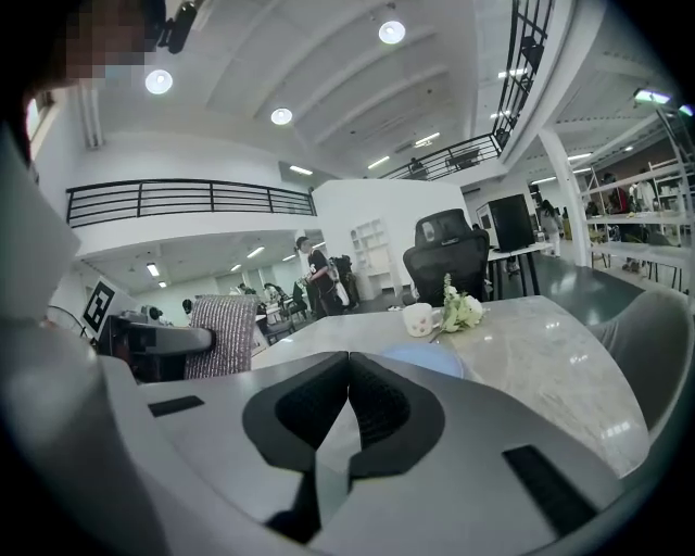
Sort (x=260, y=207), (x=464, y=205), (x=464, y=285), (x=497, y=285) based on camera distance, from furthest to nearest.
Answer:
1. (x=260, y=207)
2. (x=464, y=205)
3. (x=497, y=285)
4. (x=464, y=285)

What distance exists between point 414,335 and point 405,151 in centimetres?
604.8

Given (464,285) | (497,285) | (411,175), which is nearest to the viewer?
(464,285)

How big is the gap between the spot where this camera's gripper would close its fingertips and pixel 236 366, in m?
0.126

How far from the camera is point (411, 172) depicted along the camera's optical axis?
448.3cm

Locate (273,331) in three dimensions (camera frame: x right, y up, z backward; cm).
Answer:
(-114.9, -89.7, -227.3)

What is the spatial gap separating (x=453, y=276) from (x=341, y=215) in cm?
406.9

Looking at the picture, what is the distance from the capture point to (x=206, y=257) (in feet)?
11.645

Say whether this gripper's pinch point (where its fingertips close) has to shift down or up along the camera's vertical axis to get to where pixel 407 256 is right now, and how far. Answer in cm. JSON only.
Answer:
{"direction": "up", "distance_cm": 14.4}

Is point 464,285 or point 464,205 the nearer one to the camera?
point 464,285

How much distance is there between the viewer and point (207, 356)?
0.134m

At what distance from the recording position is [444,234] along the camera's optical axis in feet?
2.668

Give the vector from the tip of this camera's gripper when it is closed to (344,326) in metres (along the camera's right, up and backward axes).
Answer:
(-0.017, -0.227, -0.723)

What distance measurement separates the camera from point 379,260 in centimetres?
412.1

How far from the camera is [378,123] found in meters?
4.117

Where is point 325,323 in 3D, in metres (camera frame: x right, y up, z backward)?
(-0.147, -0.310, -0.975)

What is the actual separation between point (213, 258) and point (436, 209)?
583.0 cm

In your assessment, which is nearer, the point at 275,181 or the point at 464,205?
the point at 464,205

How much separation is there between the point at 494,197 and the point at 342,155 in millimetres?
5154

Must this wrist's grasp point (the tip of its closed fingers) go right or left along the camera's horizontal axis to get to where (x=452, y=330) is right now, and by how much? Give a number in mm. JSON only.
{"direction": "right", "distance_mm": 322}

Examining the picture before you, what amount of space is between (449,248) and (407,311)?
51.4 centimetres

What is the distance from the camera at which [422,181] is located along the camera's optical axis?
10.914ft

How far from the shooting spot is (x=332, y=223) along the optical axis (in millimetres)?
4710

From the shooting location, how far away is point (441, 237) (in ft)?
2.723

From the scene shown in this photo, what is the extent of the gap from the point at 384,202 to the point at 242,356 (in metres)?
4.221

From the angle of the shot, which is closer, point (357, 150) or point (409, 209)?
point (409, 209)

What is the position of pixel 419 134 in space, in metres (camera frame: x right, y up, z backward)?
(2.270, 4.469, -4.143)
